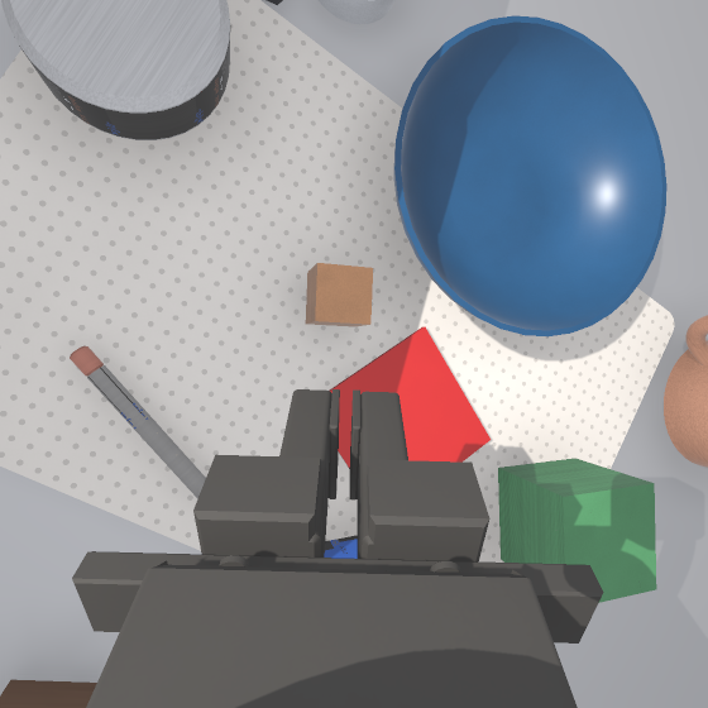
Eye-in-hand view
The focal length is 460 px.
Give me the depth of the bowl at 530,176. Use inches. 11 inches
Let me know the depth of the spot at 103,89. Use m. 0.18 meters
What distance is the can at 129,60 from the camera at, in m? 0.18 meters
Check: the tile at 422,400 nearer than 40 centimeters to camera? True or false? true
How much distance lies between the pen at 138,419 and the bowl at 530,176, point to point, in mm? 250 millimeters
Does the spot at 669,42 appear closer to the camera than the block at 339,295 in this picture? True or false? false
